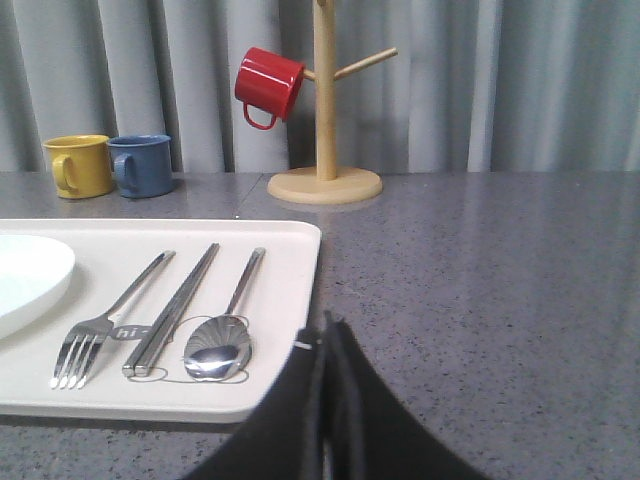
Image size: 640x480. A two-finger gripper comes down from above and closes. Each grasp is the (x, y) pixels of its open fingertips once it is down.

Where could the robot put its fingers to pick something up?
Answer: [[52, 350], [127, 349]]

